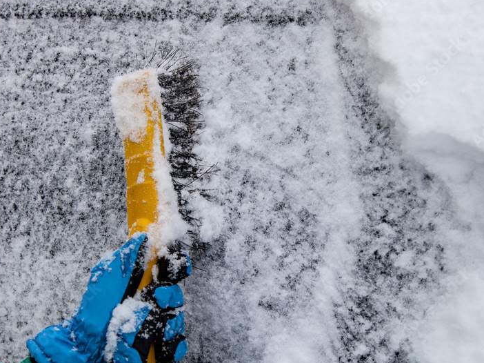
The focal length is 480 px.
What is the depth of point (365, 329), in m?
0.534
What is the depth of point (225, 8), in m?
0.580
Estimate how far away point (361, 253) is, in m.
0.542
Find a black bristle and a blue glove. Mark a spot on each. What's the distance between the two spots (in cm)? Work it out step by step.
Black bristle: pixel (183, 132), depth ≈ 53.9 cm
Blue glove: pixel (89, 321), depth ≈ 46.4 cm
Gap across the image ≈ 21.1 cm
Depth gap = 53.9 - 46.4 = 7.5 cm
Straight-line distance = √(gap across the image² + depth gap²) = √(21.1² + 7.5²) = 22.4 cm
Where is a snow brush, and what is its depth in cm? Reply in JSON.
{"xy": [155, 150], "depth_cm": 49.6}
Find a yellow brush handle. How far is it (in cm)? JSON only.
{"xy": [144, 167], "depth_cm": 49.3}
